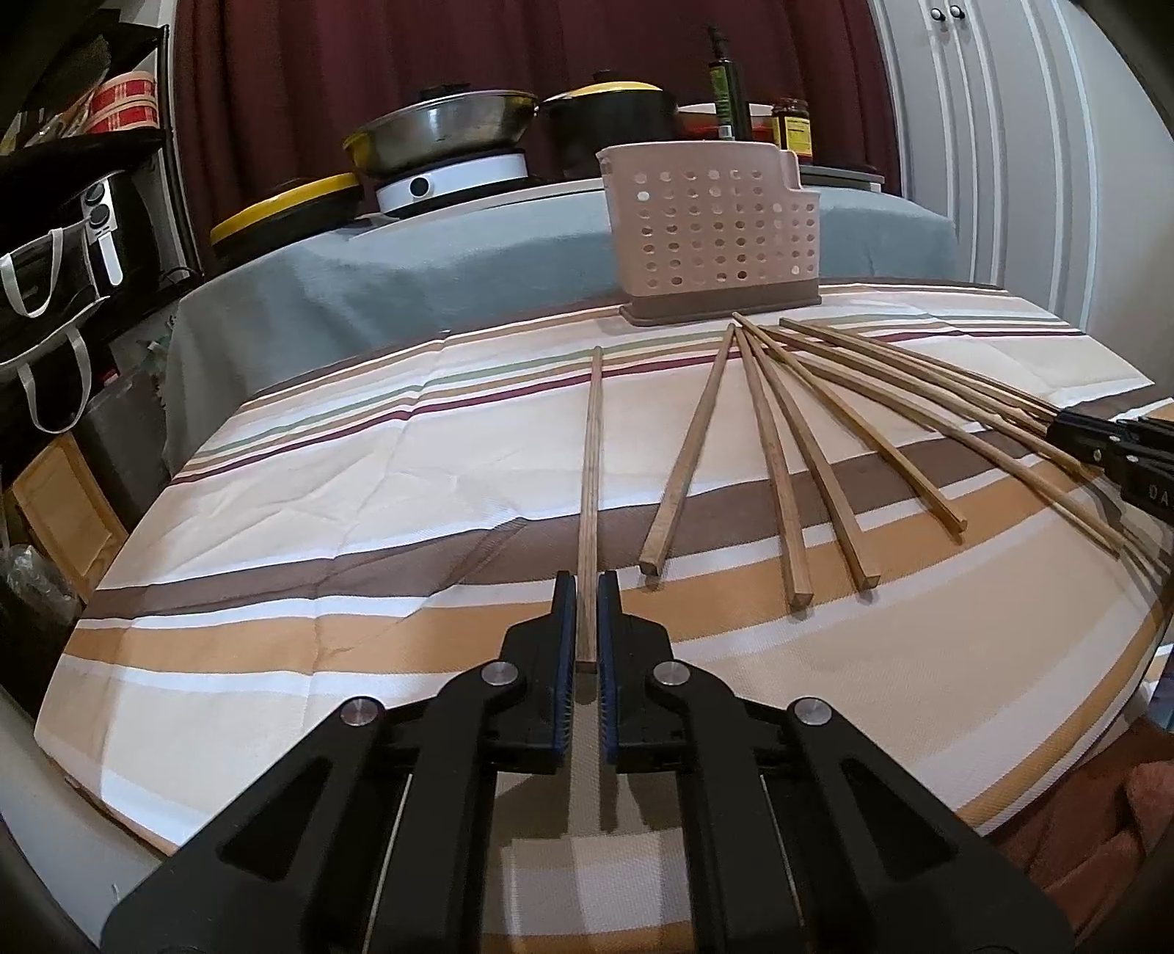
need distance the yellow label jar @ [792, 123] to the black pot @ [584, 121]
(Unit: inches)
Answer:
Roughly 13.6 in
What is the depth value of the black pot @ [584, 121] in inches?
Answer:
Roughly 21.5 in
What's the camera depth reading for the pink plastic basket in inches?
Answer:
Roughly 12.0 in
